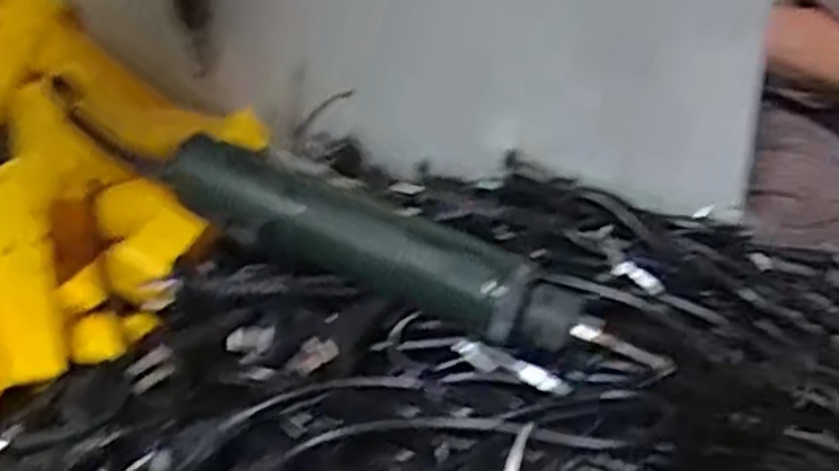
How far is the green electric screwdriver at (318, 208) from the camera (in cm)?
43.7
